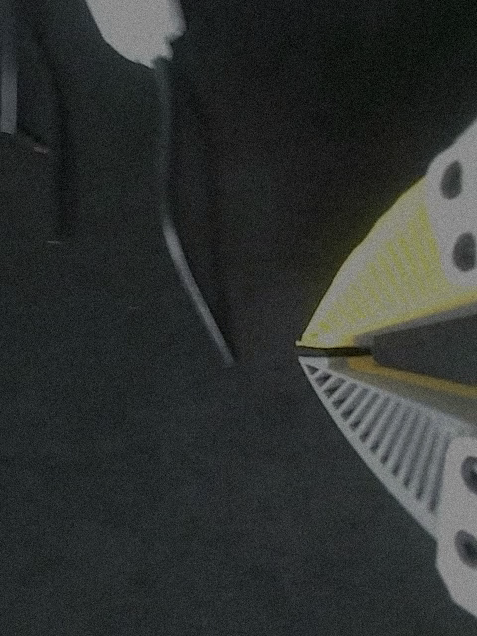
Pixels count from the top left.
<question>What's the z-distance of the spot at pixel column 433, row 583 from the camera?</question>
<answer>0.163 m.</answer>
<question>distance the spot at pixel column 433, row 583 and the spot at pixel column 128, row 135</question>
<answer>0.206 m.</answer>
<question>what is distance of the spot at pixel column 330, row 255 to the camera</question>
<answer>0.163 m.</answer>
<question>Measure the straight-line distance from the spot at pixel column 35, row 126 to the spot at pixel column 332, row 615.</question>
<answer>0.235 m.</answer>
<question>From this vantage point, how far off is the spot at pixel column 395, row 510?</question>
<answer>0.164 m.</answer>
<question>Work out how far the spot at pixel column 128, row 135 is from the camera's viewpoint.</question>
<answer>0.183 m.</answer>
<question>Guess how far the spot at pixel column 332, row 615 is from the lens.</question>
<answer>0.175 m.</answer>
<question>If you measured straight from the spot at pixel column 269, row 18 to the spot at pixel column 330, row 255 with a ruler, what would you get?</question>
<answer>0.088 m.</answer>
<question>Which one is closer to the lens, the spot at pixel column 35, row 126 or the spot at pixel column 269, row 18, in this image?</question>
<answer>The spot at pixel column 269, row 18.</answer>
